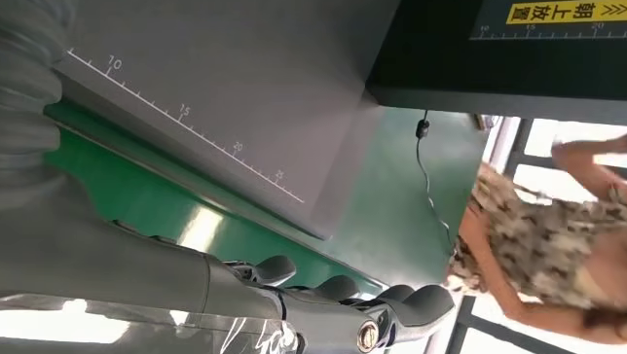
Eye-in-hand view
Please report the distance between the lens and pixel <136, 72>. 23.1cm
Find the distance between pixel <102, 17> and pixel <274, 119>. 12.7cm
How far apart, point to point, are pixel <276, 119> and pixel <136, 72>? 10.5cm
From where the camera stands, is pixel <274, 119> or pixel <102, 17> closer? pixel <102, 17>
